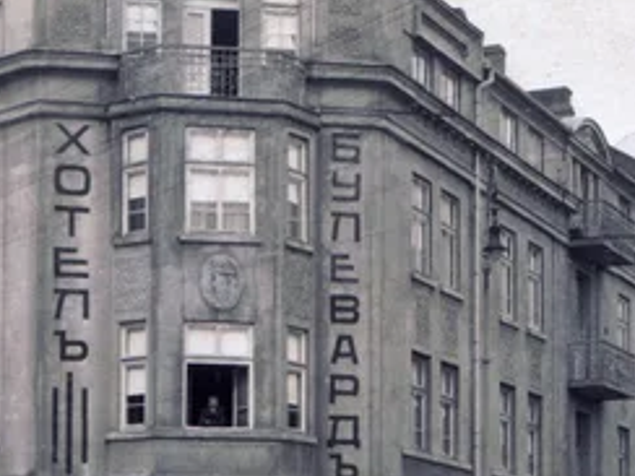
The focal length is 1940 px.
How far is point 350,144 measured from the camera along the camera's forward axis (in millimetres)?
36459

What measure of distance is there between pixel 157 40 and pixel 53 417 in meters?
7.09

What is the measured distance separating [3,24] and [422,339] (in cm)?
1032

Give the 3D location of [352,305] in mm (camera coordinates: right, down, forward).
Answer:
(659, 1269, 36295)

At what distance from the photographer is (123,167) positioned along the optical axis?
3511 centimetres

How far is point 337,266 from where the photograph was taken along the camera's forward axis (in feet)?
119

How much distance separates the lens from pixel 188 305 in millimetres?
34320

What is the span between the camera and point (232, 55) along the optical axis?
3518cm

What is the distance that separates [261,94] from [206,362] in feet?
16.1

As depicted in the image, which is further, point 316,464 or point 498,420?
point 498,420

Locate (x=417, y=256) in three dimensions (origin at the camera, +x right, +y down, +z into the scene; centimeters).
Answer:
(201, 37, 3886)

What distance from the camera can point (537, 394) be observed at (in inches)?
1815

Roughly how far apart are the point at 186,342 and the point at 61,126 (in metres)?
4.61

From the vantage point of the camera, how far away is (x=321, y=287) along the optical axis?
36.1m

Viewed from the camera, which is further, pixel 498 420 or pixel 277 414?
pixel 498 420

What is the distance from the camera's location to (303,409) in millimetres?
35435

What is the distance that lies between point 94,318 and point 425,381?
25.3ft

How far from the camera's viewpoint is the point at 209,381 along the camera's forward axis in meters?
34.4

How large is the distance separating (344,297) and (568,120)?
59.4 ft

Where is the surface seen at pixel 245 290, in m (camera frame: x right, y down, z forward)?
(-1.28, 0.93, 34.63)
